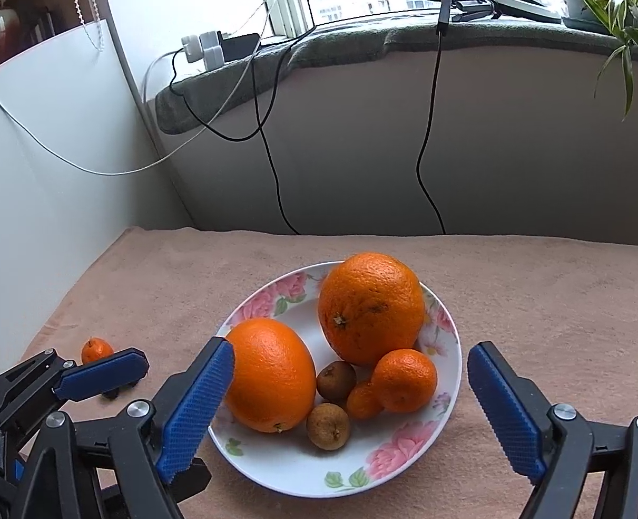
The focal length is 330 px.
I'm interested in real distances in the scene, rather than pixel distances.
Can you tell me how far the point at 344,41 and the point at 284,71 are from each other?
8.7cm

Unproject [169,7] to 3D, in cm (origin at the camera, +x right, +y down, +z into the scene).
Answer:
(-34.1, -53.6, 48.6)

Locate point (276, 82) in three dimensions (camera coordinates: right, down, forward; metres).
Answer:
(-0.059, -0.229, 0.375)

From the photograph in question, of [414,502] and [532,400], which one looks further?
[414,502]

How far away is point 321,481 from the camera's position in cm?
14.7

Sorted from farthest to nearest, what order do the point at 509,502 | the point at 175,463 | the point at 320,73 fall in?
the point at 320,73 → the point at 509,502 → the point at 175,463

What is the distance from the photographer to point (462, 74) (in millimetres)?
298

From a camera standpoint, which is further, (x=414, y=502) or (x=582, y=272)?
(x=582, y=272)

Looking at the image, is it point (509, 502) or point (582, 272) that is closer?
point (509, 502)

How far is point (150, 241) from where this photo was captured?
1.506ft

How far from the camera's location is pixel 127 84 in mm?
466

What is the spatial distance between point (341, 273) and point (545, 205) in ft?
1.11

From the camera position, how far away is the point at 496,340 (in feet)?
0.67

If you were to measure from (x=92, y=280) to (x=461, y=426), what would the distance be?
0.52 m

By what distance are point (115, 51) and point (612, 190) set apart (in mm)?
840

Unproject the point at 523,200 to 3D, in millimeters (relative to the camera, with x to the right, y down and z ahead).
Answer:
(271, -79, 365)

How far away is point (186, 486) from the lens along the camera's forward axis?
0.298 feet

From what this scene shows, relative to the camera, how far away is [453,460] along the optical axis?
15.4 centimetres

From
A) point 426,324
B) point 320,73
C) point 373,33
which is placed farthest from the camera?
point 320,73

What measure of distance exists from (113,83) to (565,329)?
0.72 m

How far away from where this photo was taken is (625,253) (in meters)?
0.21

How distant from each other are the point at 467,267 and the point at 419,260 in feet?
0.15

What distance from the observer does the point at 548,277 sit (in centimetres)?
22.5
